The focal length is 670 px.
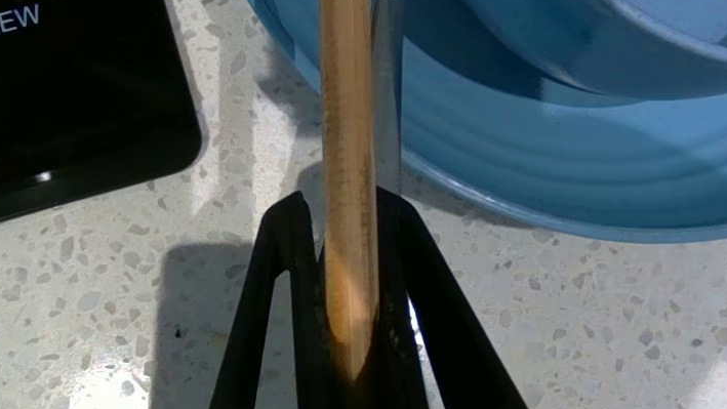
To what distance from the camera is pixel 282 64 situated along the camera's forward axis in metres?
0.17

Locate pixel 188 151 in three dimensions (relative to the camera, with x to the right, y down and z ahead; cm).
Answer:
(-4.2, -1.3, 15.3)

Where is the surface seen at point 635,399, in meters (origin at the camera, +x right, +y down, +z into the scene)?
(0.068, 0.049, 0.173)

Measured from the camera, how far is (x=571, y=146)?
0.552 ft

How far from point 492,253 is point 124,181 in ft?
0.30

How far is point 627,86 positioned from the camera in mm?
150

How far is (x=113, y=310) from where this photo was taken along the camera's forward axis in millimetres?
152

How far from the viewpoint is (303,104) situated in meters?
0.17

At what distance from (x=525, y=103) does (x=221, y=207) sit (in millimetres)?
78

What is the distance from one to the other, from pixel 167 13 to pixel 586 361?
133mm

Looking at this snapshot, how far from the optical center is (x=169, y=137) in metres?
0.15

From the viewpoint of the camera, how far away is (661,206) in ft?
0.52

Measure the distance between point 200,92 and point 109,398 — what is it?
0.254 feet

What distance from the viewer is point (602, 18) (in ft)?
0.40
